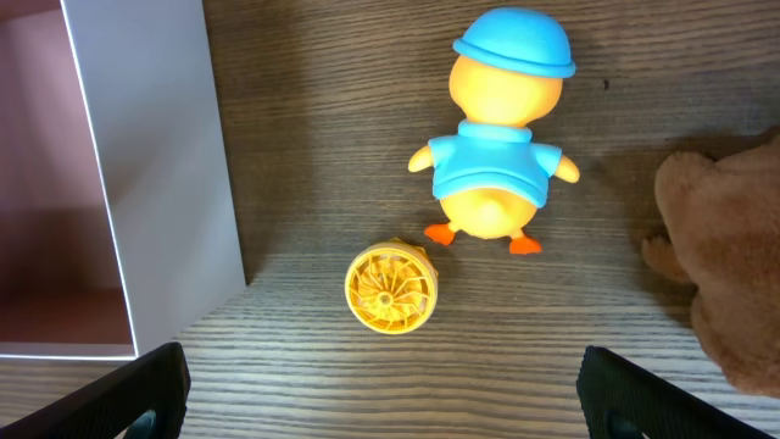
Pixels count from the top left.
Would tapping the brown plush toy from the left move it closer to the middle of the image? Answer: No
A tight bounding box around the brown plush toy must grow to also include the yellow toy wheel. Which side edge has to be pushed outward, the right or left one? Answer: Left
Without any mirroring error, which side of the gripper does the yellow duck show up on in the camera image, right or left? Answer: Right
